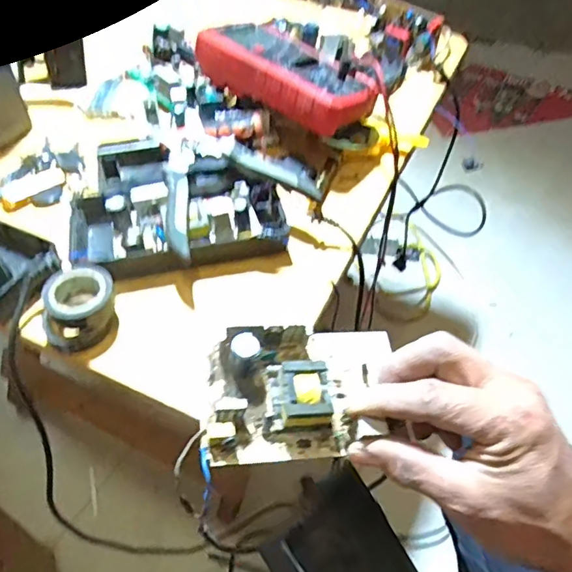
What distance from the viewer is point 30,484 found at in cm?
90.8

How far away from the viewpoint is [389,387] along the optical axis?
11.21 inches

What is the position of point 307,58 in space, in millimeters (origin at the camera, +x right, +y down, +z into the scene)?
(21, -231, 527)

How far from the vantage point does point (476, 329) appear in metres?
1.138

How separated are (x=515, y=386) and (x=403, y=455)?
0.068m

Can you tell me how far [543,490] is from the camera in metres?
0.249

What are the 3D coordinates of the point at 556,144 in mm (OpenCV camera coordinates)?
(746, -389, 1435)

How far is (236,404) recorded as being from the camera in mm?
291

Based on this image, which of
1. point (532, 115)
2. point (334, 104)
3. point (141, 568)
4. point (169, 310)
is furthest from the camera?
point (532, 115)

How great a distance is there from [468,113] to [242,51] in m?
1.305

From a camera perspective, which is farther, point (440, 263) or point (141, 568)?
point (440, 263)

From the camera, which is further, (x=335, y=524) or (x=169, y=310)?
(x=169, y=310)

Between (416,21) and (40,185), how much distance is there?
47.7 centimetres

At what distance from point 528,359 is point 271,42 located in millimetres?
841

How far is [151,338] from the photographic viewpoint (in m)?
0.404

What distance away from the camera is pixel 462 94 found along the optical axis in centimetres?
164.8

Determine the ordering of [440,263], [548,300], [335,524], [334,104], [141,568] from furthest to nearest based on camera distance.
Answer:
[440,263], [548,300], [141,568], [334,104], [335,524]

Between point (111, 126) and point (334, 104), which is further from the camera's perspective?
point (111, 126)

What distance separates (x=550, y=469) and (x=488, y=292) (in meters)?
0.930

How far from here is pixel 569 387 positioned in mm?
1041

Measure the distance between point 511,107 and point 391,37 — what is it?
3.291ft

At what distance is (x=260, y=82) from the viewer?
1.661 feet

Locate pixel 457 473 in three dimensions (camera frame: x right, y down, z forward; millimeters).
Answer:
(87, 95, 264)
